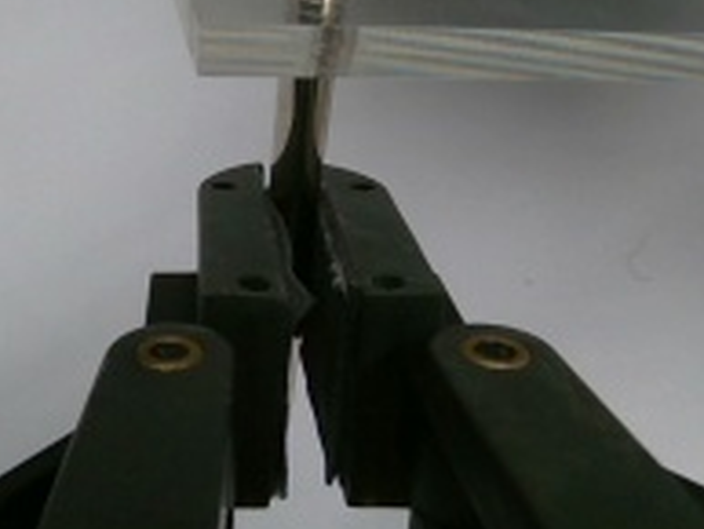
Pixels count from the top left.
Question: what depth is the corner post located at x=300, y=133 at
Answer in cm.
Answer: It's about 9.9 cm away.

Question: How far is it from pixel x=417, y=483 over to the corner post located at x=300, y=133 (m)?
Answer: Roughly 0.044 m in a straight line.

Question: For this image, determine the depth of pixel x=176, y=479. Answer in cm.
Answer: Roughly 5.9 cm.

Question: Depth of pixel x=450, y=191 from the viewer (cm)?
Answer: Depth: 21.9 cm.

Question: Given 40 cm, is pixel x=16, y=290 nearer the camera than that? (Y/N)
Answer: Y

